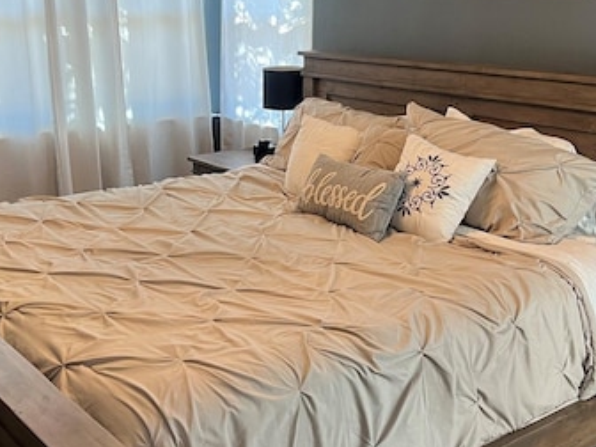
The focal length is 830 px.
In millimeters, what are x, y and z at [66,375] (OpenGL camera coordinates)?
(-528, -345, -1882)

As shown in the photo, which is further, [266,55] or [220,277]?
[266,55]

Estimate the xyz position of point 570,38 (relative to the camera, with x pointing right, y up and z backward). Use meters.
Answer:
(1.04, 0.71, -3.18)

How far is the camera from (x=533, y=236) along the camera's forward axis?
275cm

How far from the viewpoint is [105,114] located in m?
4.71

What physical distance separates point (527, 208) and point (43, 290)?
1.57m

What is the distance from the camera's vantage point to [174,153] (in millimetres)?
5021

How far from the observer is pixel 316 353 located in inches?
76.5

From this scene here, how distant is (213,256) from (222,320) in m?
0.58

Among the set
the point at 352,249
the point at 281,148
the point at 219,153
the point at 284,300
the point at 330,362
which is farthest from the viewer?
the point at 219,153

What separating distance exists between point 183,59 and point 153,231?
7.35 feet

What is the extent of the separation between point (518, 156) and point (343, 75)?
1.35 meters

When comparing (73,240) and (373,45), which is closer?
(73,240)

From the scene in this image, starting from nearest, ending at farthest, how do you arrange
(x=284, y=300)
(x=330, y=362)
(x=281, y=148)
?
1. (x=330, y=362)
2. (x=284, y=300)
3. (x=281, y=148)

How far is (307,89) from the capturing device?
4.23 m

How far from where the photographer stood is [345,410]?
1913 mm

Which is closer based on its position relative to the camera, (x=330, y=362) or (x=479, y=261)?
(x=330, y=362)

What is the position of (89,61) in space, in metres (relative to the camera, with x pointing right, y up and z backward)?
(-1.16, 0.90, -4.56)

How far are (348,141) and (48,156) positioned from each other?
6.62 ft

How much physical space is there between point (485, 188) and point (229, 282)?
39.9 inches

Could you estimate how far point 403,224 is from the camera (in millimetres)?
2918

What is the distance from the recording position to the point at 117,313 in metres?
2.18

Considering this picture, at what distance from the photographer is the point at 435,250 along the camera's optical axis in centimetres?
272
